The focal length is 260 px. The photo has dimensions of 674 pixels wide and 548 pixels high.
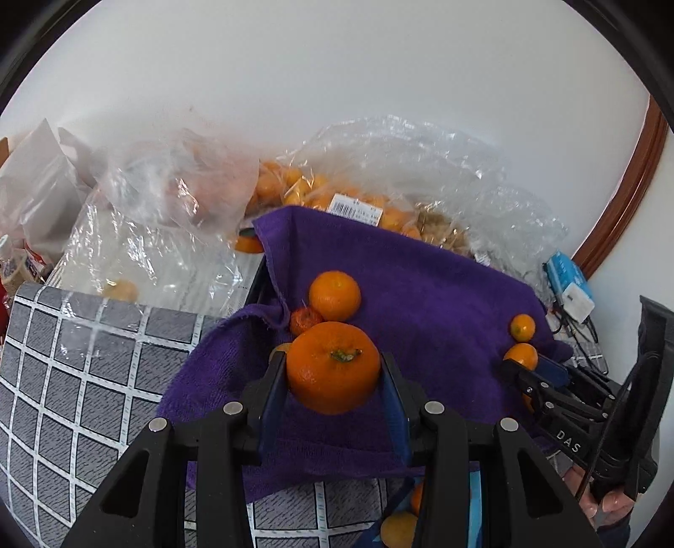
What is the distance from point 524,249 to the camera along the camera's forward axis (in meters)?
0.341

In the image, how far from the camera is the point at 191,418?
0.097 meters

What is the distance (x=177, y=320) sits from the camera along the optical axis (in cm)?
16.1

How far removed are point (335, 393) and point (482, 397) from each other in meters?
0.170

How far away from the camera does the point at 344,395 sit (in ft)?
0.302

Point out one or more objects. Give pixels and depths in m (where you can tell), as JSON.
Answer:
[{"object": "large orange tangerine", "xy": [333, 366], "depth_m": 0.095}, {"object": "small red fruit", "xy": [306, 321]}, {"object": "grey checked cloth", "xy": [84, 380]}, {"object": "purple towel", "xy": [421, 304], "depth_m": 0.240}]

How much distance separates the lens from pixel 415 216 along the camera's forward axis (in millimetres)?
307

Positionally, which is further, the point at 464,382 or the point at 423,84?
the point at 423,84

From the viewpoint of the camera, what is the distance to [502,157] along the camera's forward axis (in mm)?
308

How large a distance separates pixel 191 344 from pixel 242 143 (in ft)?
0.923

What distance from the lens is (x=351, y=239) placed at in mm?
243

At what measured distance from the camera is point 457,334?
22.7 cm

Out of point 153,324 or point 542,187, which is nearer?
point 153,324

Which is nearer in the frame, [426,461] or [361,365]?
[426,461]

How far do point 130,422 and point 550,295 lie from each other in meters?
0.579

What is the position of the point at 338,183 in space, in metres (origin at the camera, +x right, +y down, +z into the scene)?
(0.007, -0.125, 0.280)

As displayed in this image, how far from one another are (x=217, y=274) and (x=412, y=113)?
1.035ft

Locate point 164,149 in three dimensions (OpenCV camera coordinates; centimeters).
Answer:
(-15.8, -13.4, 17.7)
